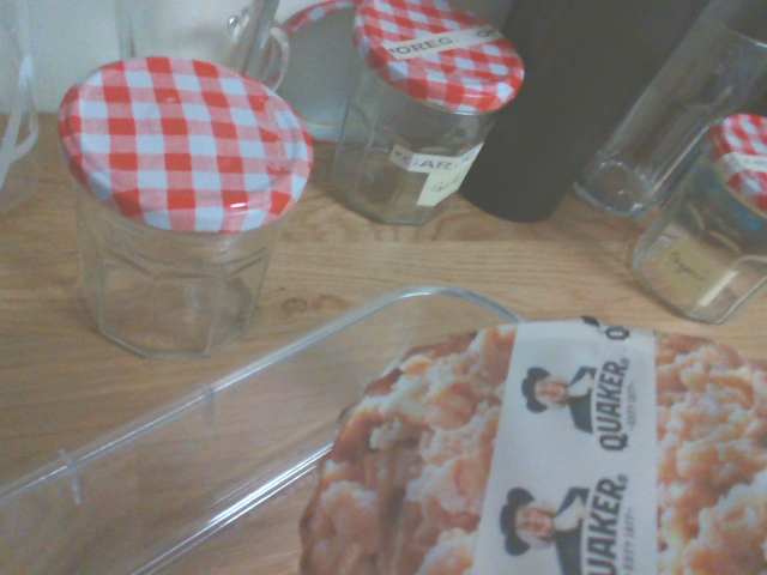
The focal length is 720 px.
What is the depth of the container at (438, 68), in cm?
34.7
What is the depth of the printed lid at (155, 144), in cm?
24.0
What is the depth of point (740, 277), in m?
0.384
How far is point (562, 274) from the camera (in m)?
0.411
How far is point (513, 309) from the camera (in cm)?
38.2
